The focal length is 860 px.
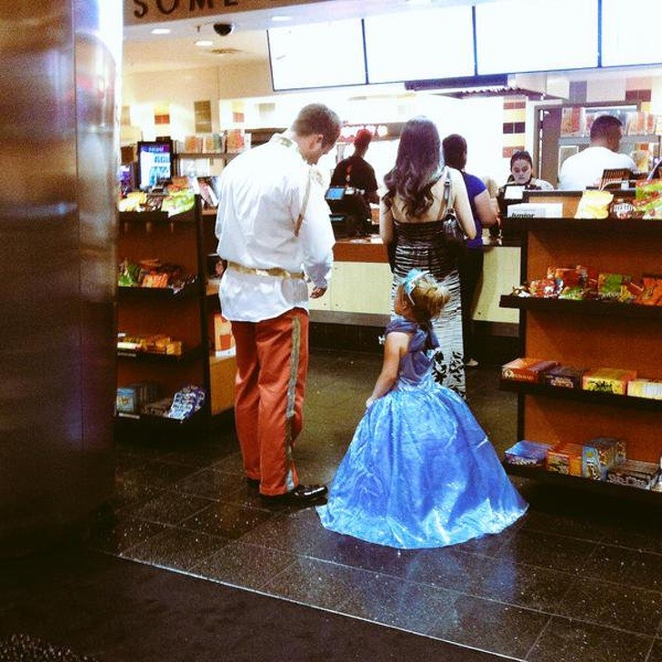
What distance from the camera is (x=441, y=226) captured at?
4969 millimetres

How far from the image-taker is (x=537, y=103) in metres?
11.1

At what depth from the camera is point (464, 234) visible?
507 cm

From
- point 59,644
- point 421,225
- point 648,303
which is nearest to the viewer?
point 59,644

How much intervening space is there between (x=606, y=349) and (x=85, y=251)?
94.1 inches

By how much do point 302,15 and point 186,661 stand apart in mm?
3956

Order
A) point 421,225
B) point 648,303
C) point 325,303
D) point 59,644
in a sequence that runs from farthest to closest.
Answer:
point 325,303, point 421,225, point 648,303, point 59,644

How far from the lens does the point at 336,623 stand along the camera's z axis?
312 centimetres

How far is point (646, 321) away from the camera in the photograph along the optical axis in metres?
3.91

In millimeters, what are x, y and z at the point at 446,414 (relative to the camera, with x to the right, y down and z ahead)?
(519, 376, 3902)

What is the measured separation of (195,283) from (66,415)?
1.66 m

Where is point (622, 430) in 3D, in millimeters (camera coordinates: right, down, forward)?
(1380, 472, 4094)

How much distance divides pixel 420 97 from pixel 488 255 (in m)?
5.58

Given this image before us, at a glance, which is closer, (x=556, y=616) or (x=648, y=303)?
(x=556, y=616)

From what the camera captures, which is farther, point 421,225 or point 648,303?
point 421,225

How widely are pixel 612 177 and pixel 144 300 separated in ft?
9.56

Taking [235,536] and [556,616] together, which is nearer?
[556,616]

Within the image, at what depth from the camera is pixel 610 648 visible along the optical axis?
291cm

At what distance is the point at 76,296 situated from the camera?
3.49 meters

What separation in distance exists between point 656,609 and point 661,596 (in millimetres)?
111

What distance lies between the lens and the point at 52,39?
10.5 ft

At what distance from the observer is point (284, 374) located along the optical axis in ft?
13.7

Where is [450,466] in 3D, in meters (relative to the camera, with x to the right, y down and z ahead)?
(0.53, 0.60, 3.86)
